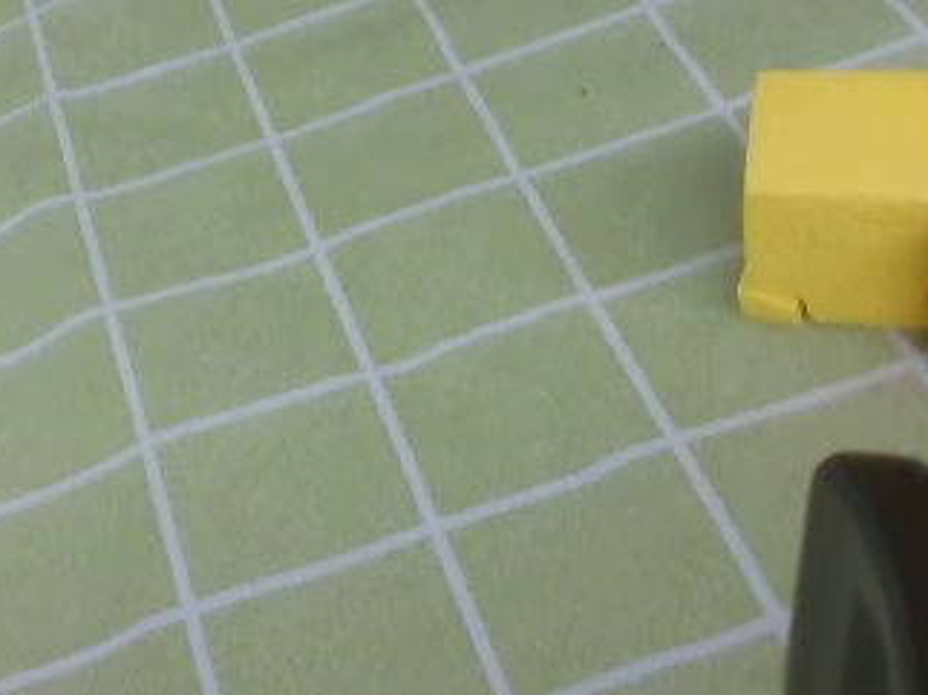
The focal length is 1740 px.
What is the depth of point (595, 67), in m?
0.434
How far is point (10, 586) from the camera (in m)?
0.357
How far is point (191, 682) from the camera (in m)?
0.331
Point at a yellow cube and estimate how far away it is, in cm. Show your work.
Pixel: (845, 145)
Opposite edges: (839, 321), (851, 73)
Size in the image = sqrt((851 - 839)^2 + (321 - 73)^2) = 248 px
Physical size ≈ 5.1 cm
Distance from the camera = focal length * physical size / size in the image = 1740 * 5.1 / 248 = 35.8 cm
